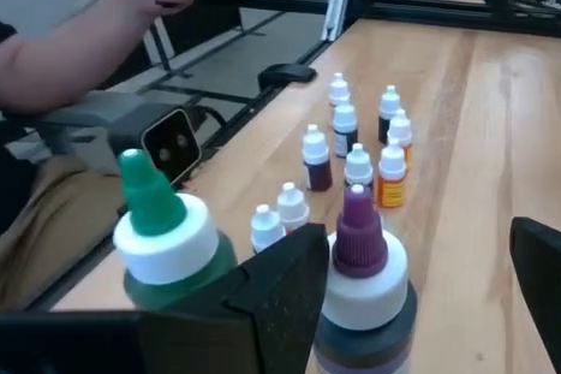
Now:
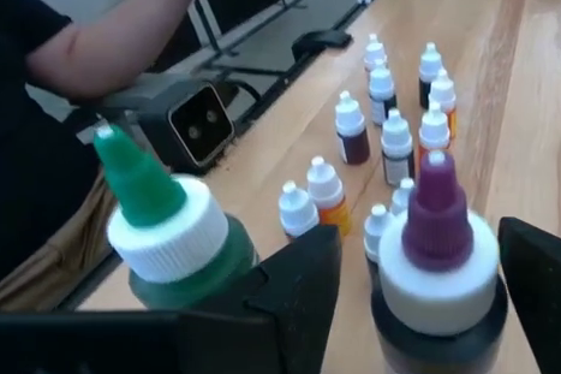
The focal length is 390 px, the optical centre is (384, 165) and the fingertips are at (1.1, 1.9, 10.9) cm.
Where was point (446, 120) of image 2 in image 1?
[403, 154]
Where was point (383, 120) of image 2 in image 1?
[346, 152]
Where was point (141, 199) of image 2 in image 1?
[150, 210]
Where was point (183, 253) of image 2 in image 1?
[180, 260]
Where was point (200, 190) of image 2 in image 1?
[199, 207]
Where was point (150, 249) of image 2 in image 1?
[151, 255]
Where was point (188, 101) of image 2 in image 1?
[159, 124]
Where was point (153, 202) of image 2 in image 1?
[159, 214]
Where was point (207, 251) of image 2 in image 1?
[200, 260]
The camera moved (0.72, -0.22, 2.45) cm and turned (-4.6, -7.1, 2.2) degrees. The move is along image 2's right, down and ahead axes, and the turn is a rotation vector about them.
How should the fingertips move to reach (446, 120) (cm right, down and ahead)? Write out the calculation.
In image 1: (403, 154)
Lens distortion: small
Corrected for the turn = (403, 154) rotated by (4.6, 7.1, -2.2) degrees = (451, 120)
Parallax in x = 451 − 446 = 5 px, too small to triangulate
Depth by eye ≈ 21.7 cm
Right of the camera = (x − centre x) × depth / focal length = (446 − 384) × 21.7 / 390 = 3.4 cm
Down from the camera = (y − centre y) × depth / focal length = (120 − 165) × 21.7 / 390 = -2.5 cm
From the fingertips = (right, down, depth) − fingertips = (3.4, -2.5, 21.7) − (1.1, 1.9, 10.9) = (2.3, -4.4, 10.8) cm
Between the fingers? no
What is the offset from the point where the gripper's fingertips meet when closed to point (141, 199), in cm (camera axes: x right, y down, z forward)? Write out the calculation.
In image 1: (150, 210)
Lens distortion: small
Corrected for the turn = (150, 210) rotated by (4.6, 7.1, -2.2) degrees = (214, 184)
Parallax in x = 214 − 141 = 73 px
Pixels from centre = 214 − 384 = -170 px
Depth = (focal length × move right − pixels from centre × move ahead) / parallax = (390 × 0.72 − (-170) × 2.45) / 73 = (280.8 − (-416.5)) / 73 = 697.3 / 73 = 9.6 cm
Right of the camera = (x − centre x) × depth / focal length = (141 − 384) × 9.6 / 390 = -6.0 cm
Down from the camera = (y − centre y) × depth / focal length = (199 − 165) × 9.6 / 390 = 0.8 cm
From the fingertips = (right, down, depth) − fingertips = (-6.0, 0.8, 9.6) − (1.1, 1.9, 10.9) = (-7.1, -1.1, -1.3) cm
Between the fingers? no
